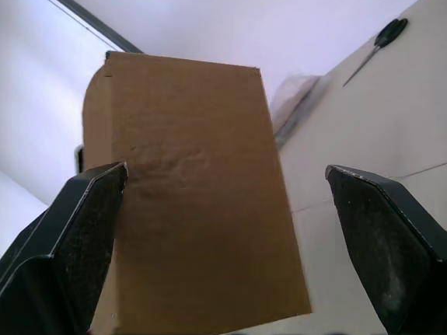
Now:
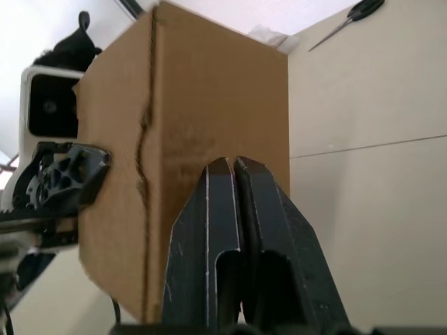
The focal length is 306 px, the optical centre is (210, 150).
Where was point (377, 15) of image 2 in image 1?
[403, 36]
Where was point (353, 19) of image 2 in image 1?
[380, 46]
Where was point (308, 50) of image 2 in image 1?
[342, 84]
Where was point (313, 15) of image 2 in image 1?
[341, 52]
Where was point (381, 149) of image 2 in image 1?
[432, 167]
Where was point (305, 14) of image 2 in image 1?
[333, 52]
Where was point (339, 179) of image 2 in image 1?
hidden
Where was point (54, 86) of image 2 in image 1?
hidden
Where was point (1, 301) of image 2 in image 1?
out of view
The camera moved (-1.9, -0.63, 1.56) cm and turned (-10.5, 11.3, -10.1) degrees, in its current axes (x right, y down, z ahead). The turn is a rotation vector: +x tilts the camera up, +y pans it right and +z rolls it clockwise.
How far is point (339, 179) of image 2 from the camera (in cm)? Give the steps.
Same point in image 1: hidden, so can't triangulate
Estimated depth ≈ 27.0 cm
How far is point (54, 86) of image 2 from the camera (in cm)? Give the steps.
Same point in image 1: hidden, so can't triangulate
Estimated depth ≈ 18.5 cm
